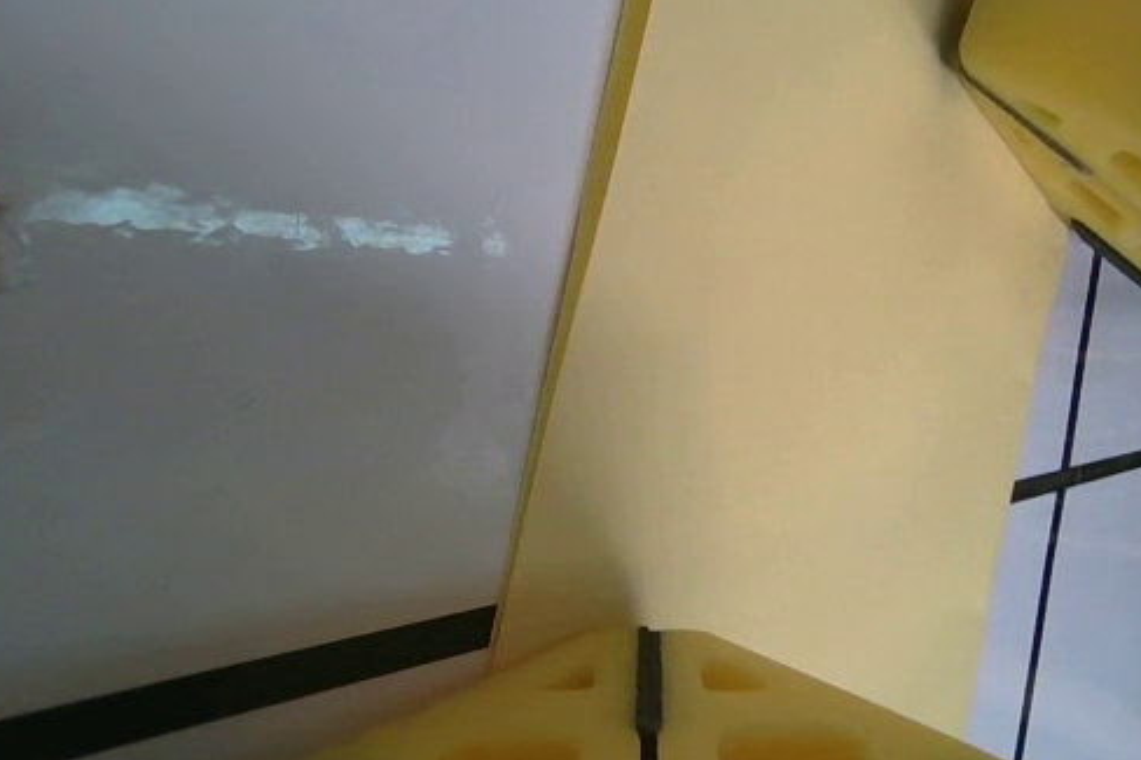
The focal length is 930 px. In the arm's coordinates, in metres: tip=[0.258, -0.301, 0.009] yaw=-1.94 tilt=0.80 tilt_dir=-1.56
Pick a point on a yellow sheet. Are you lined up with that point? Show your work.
Yellow sheet: at (789, 396)
Spot straight below the gripper: (630, 663)
Offset right in the image: about 0.025 m
Offset up in the image: about 0.024 m
Image right, in the arm's axes = (cos(yaw), sin(yaw)) = (cos(-1.94), sin(-1.94)) = (-0.361, -0.933)
Image up, in the arm's axes = (-sin(yaw), cos(yaw)) = (0.933, -0.361)
Move = offset right * image right + offset up * image up = 0.025 * (-0.361, -0.933) + 0.024 * (0.933, -0.361) = (0.013, -0.032) m
Target = tip + move = (0.258, -0.301) + (0.013, -0.032) = (0.271, -0.333) m
Length of the move = sqrt(0.013^2 + (-0.032)^2) = 0.035 m
Lined up (within 0.02 m)? 0.035 >= 0.02, so no
